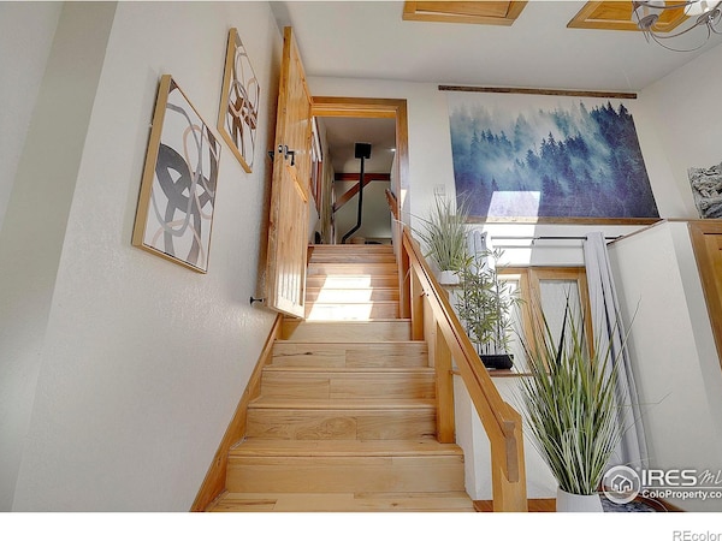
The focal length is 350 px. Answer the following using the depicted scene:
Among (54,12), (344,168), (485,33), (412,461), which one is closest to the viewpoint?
(54,12)

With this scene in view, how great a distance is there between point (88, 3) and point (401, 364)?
2200 millimetres

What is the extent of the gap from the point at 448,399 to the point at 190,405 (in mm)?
1255

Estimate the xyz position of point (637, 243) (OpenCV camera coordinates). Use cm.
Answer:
(193, -19, 239)

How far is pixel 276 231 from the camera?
2009 millimetres

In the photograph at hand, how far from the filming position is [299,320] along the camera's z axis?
2706 mm

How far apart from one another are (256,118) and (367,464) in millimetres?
2035

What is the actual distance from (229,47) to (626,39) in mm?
3063

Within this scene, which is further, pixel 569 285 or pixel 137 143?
pixel 569 285

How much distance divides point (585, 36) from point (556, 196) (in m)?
1.25

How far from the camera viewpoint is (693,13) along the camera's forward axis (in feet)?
4.86

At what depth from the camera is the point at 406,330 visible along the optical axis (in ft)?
8.77

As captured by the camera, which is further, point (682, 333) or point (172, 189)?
point (682, 333)

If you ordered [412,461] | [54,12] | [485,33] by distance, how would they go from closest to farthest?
[54,12], [412,461], [485,33]

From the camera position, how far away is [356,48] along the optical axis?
2856 millimetres

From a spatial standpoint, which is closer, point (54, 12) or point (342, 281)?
point (54, 12)

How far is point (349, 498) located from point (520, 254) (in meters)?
2.23

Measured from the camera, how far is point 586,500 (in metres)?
0.84

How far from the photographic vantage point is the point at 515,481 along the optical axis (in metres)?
1.04

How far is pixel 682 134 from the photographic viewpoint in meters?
2.97

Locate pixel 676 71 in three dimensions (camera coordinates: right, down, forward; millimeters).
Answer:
(2788, -1757, 3016)

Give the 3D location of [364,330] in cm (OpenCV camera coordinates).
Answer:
(2, 46, 266)

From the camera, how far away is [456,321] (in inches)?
62.8
